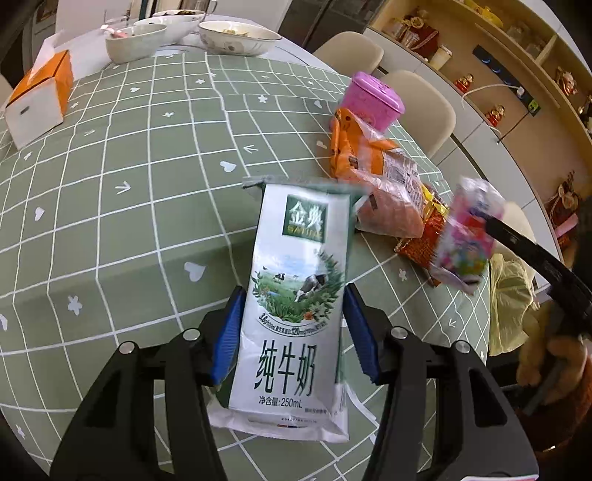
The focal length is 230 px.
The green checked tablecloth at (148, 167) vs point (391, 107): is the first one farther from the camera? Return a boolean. false
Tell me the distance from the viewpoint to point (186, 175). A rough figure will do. approximately 18 centimetres
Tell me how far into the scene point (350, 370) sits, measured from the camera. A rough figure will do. approximately 15 centimetres
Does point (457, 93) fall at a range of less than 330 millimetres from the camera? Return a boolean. false
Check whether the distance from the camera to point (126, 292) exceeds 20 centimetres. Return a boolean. false
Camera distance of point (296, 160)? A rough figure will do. approximately 24 centimetres
